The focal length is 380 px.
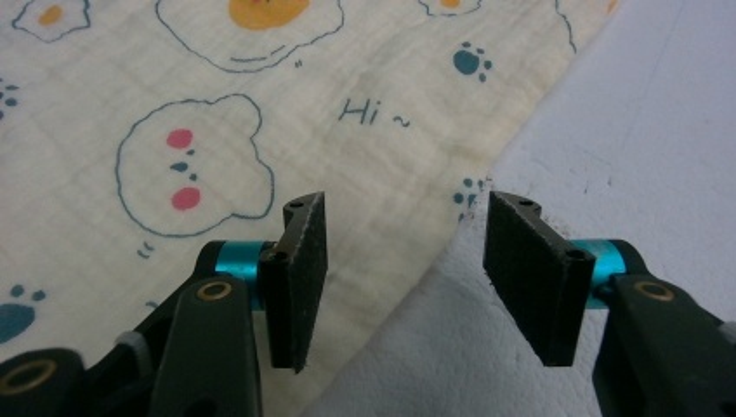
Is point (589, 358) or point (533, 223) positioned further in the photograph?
point (589, 358)

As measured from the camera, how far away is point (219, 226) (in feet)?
0.375

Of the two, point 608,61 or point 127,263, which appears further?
point 608,61

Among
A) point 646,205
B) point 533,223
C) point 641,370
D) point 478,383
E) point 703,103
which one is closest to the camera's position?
point 641,370

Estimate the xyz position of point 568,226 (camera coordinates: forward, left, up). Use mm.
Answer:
(122, -65, -6)

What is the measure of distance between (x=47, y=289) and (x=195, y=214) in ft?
0.139

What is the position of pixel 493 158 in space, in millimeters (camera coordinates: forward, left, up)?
(133, -44, 17)

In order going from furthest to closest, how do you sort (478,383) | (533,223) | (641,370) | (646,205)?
(646,205)
(478,383)
(533,223)
(641,370)

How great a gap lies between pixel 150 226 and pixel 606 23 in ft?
0.670

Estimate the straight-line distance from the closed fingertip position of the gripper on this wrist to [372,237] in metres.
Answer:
0.009

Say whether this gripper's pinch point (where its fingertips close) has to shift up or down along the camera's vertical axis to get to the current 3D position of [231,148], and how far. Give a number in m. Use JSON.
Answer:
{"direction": "up", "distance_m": 0.027}

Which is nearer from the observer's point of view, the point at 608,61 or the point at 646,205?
the point at 646,205

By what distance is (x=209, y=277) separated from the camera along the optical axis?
7.4 cm

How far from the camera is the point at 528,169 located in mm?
132

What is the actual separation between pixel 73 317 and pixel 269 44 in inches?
4.50

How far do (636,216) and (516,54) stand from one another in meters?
0.079

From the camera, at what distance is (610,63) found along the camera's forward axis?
0.522 ft

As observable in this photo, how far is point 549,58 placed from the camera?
0.158 m

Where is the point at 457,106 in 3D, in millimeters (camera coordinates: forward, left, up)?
(142, -34, 38)

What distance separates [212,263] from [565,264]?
6.7 centimetres

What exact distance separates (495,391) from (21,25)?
0.694 ft

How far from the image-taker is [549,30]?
16.6cm

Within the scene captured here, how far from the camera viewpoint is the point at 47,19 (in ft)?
0.486

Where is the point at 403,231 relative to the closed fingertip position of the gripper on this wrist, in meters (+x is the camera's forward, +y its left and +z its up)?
(0.005, -0.002, -0.001)

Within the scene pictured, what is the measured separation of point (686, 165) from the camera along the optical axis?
13.7 cm

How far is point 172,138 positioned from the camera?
0.419 ft

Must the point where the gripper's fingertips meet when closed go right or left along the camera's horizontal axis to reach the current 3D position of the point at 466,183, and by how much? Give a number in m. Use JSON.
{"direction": "right", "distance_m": 0.024}
